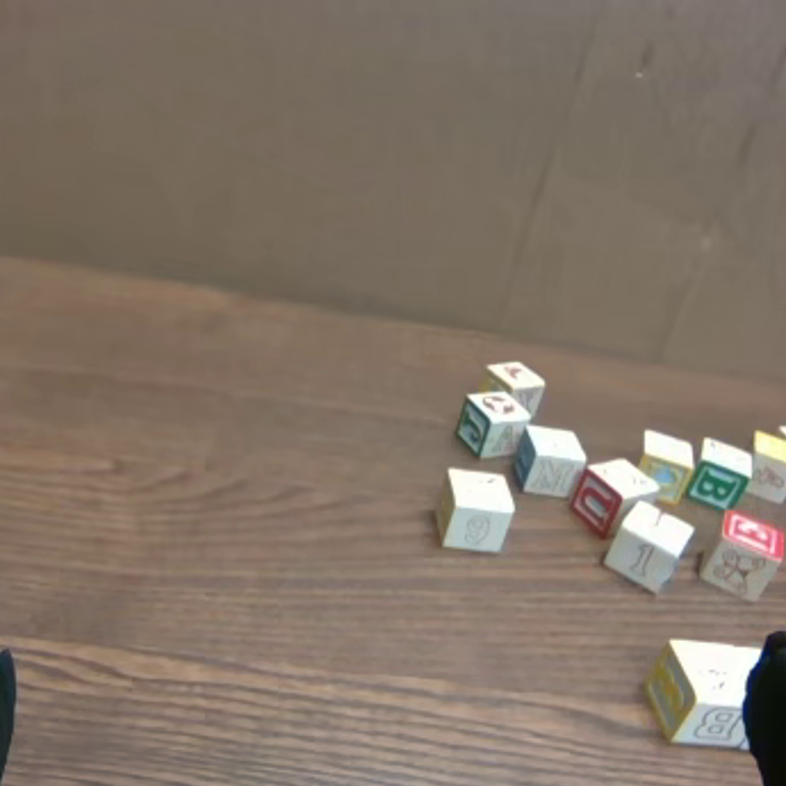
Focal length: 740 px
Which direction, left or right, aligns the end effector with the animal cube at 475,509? Right
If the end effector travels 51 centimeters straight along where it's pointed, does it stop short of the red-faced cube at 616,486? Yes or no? No
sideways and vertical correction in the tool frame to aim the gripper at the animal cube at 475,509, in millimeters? Right 59 millimeters, then down 129 millimeters
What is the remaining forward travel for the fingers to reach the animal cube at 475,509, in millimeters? ~233 millimeters
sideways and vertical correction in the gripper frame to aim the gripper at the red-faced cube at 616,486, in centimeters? Right 14.1 centimeters, then down 13.9 centimeters
